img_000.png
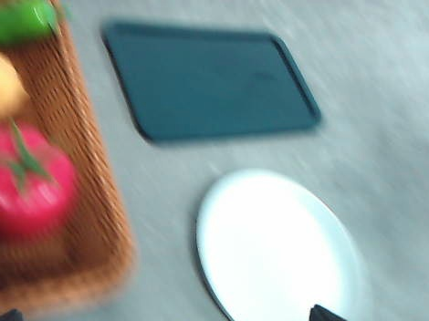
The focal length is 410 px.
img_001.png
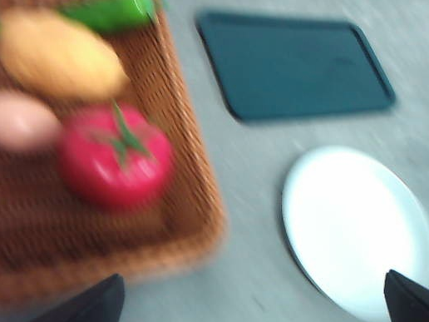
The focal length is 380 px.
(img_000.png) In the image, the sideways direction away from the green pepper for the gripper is right.
